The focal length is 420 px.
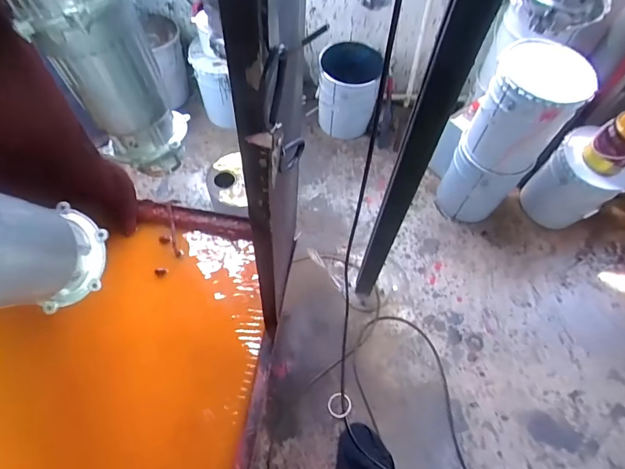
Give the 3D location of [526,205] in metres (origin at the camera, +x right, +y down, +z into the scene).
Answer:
(1.025, -0.140, 2.031)

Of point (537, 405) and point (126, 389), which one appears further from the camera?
point (537, 405)

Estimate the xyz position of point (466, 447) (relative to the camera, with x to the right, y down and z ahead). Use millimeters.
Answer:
(528, 734, 1456)

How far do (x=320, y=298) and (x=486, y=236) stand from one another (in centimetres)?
88.7

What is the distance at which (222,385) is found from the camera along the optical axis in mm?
1157

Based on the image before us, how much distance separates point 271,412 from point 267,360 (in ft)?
1.92

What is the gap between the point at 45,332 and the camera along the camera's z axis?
1.06m

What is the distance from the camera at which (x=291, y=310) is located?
162.0cm

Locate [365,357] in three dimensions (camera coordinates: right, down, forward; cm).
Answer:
(19.7, 46.5, 158.3)

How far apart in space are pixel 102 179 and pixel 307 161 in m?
1.08

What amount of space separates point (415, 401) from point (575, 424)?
55.1 cm

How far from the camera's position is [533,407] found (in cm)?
151.3

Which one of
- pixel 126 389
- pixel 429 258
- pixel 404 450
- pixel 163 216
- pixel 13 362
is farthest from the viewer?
pixel 429 258

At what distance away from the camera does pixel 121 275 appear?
1.18 m

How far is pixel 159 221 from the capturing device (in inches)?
48.58

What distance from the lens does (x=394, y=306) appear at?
5.613ft

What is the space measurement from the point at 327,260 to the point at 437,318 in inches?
19.54

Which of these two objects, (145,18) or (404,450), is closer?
(404,450)

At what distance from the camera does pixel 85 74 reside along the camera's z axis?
0.58 meters

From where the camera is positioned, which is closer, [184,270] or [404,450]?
[184,270]

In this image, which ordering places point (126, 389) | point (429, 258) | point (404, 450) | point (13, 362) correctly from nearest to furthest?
point (13, 362), point (126, 389), point (404, 450), point (429, 258)

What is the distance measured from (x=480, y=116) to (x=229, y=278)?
106.7 centimetres

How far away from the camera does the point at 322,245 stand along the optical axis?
1.85 meters
